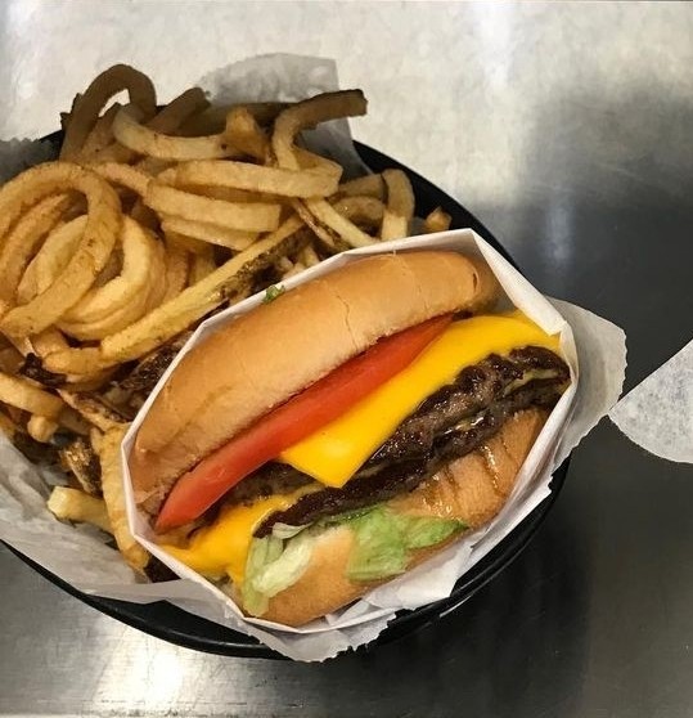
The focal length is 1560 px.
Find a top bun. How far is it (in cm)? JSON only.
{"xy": [292, 354], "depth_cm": 39.0}
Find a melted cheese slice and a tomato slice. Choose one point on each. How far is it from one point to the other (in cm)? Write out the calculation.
Melted cheese slice: at (408, 394), depth ≈ 39.8 cm
Tomato slice: at (292, 422), depth ≈ 38.8 cm
Offset across the image ≈ 3.0 cm
Depth offset = 39.8 − 38.8 = 1.0 cm
Distance = √(offset across the image² + depth offset²) = √(3.0² + 1.0²) = 3.2 cm
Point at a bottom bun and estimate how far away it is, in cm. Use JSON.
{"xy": [431, 497], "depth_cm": 40.6}
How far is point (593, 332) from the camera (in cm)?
43.3
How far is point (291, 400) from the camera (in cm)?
39.3
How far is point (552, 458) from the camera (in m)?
0.430
